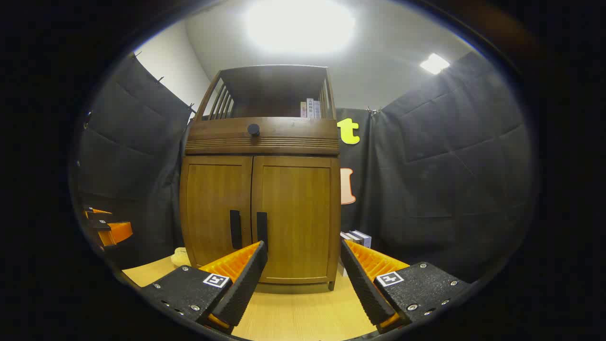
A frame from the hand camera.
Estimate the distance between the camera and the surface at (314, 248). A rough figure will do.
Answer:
42 cm.
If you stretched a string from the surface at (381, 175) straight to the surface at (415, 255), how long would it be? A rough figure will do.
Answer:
67 cm.
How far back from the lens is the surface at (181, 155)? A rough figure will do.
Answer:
104 cm.
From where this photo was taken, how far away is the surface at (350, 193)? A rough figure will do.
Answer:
112 cm.
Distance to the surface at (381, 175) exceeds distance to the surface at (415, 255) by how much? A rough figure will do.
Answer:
46 cm.
